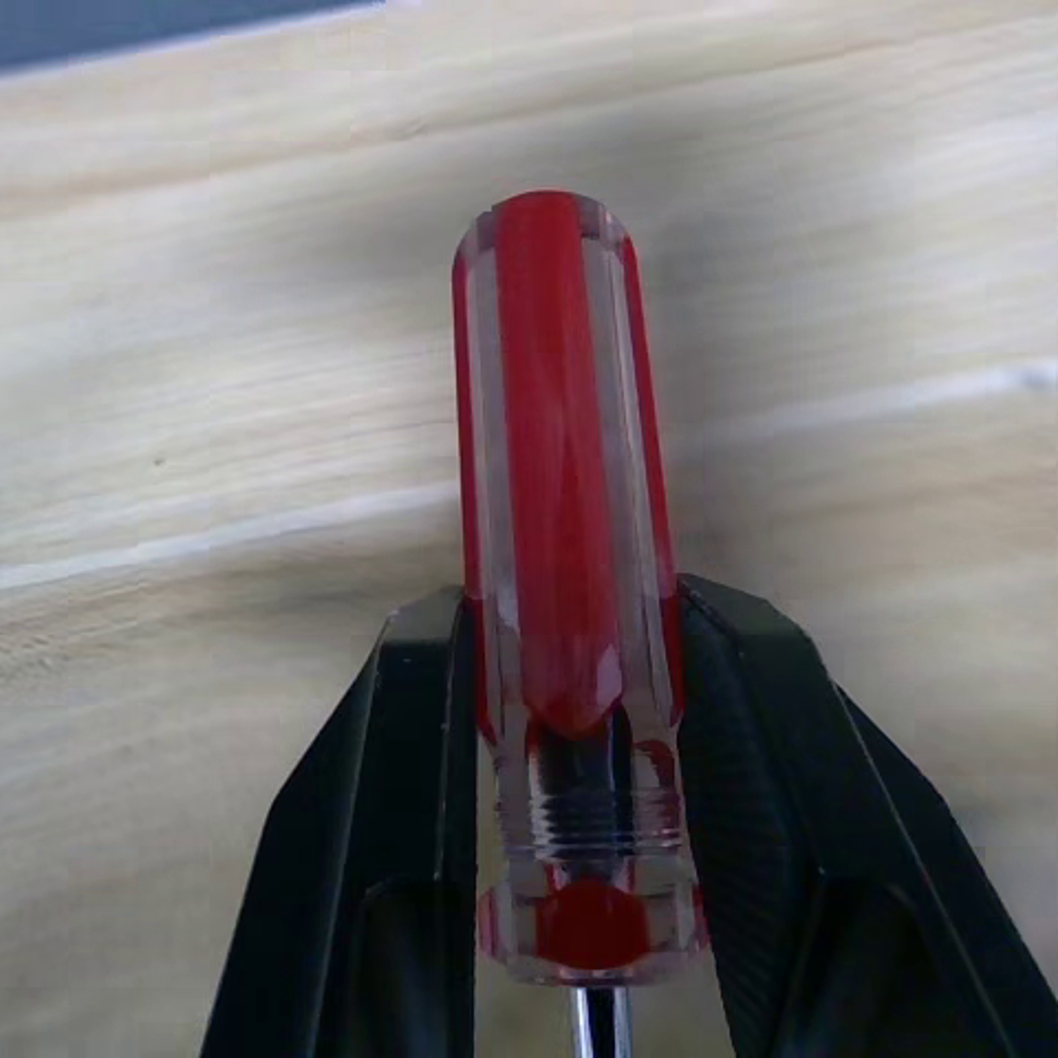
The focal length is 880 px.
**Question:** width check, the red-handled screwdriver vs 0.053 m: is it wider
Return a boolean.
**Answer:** false

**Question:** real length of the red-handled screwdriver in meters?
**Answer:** approximately 0.085 m

